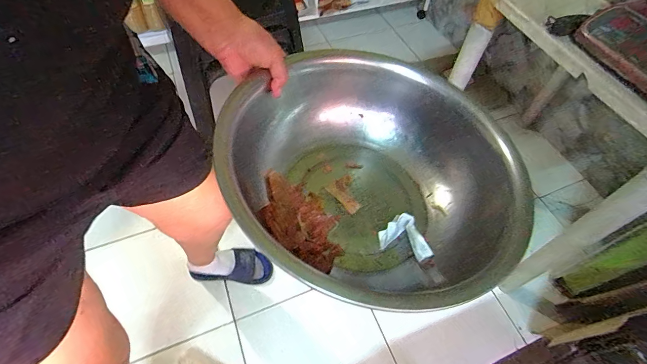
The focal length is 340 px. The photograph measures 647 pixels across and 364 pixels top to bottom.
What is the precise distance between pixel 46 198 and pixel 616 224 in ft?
3.279

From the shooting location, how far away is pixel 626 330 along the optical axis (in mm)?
915

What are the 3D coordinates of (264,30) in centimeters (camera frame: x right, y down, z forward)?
(-7.3, -18.8, 42.5)

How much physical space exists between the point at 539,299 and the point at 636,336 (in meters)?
0.236

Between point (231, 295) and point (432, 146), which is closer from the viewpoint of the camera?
point (432, 146)

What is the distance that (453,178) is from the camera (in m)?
0.504

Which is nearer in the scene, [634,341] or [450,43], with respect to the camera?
[634,341]

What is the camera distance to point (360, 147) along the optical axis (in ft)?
1.862

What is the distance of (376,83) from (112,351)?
0.567 meters

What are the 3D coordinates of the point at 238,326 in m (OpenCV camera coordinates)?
(-0.248, 0.424, 1.019)

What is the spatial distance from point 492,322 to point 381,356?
373 mm

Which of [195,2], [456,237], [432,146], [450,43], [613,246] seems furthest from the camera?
[450,43]

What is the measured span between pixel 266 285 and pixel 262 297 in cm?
3.8

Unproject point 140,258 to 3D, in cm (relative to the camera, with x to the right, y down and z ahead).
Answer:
(-55.6, 23.1, 105.6)

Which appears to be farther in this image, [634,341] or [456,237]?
[634,341]

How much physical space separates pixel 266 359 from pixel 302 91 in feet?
2.627

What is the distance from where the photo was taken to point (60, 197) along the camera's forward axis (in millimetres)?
382

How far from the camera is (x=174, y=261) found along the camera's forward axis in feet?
3.514

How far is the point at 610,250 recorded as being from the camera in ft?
2.957

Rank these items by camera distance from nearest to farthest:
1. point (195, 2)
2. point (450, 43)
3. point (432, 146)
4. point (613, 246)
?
point (195, 2), point (432, 146), point (613, 246), point (450, 43)

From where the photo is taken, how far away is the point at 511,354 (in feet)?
3.296

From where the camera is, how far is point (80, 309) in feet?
1.478

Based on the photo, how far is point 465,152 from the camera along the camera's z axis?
498 mm
